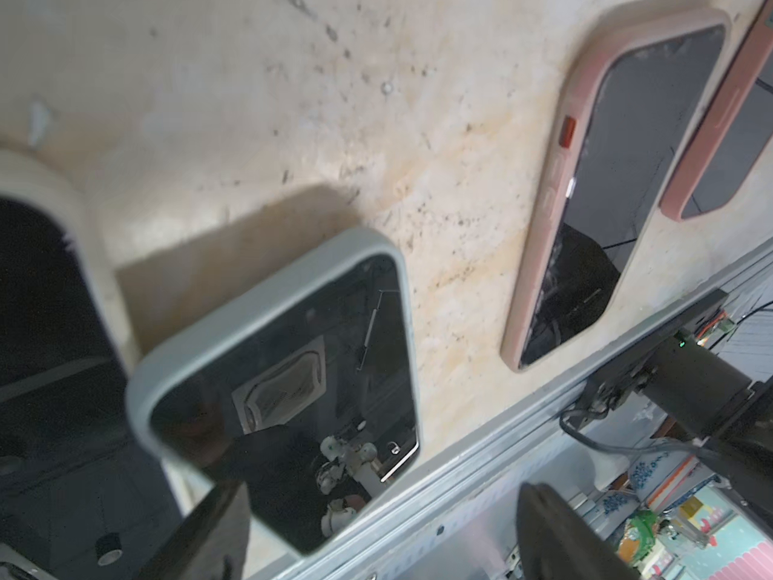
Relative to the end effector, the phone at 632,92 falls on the right.
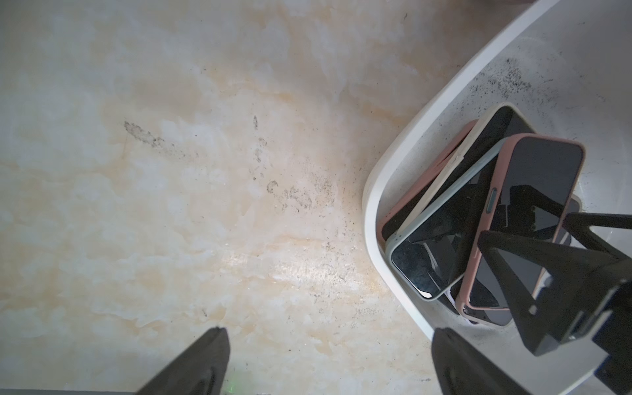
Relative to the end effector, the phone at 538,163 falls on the right.
